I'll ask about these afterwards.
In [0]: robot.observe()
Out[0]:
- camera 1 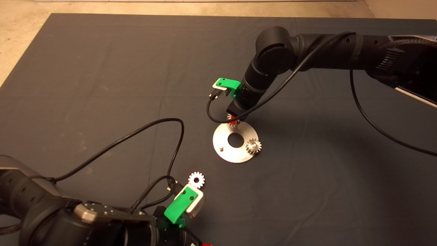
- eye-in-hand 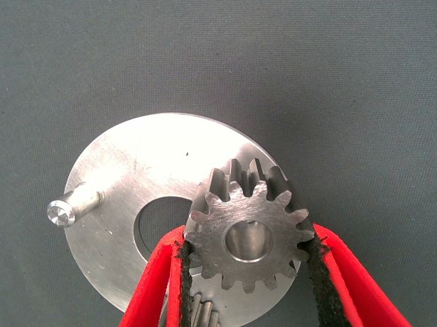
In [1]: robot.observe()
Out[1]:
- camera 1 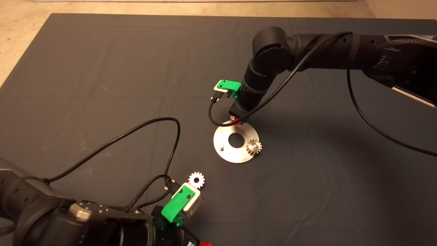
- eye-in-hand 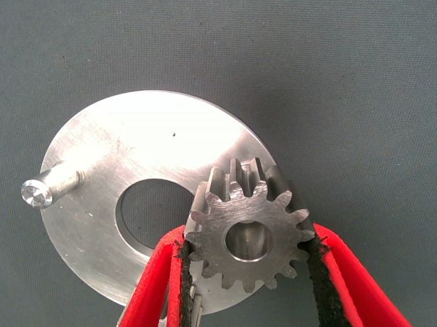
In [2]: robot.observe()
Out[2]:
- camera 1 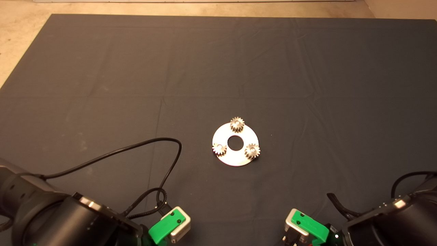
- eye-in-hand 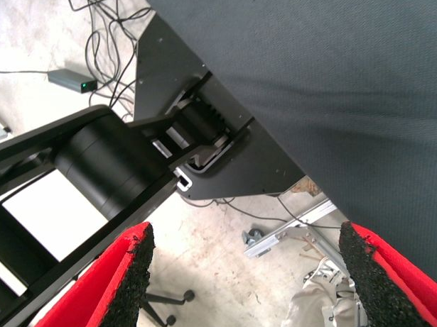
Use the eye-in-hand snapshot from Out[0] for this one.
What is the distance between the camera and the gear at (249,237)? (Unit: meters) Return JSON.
{"result_m": 0.09}
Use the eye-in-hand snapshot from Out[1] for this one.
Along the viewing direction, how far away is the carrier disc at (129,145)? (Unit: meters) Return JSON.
{"result_m": 0.13}
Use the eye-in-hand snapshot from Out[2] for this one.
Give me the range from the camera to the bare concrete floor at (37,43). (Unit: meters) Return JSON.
{"result_m": 1.52}
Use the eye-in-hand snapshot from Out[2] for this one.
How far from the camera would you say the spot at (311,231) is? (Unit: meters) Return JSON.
{"result_m": 1.11}
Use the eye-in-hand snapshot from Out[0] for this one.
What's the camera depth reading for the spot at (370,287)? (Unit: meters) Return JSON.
{"result_m": 0.06}
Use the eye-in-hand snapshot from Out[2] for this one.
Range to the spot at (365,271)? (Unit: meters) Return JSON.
{"result_m": 0.08}
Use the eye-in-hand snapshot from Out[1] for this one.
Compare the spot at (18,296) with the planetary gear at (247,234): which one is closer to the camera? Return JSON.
{"result": "planetary gear at (247,234)"}
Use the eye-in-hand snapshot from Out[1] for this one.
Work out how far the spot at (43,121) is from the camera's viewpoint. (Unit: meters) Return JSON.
{"result_m": 0.14}
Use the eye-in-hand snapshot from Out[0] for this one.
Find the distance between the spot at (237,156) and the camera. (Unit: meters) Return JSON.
{"result_m": 0.13}
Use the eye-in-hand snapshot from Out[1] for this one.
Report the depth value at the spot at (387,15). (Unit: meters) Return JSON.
{"result_m": 0.11}
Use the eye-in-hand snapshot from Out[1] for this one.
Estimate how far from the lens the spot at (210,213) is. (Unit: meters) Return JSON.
{"result_m": 0.08}
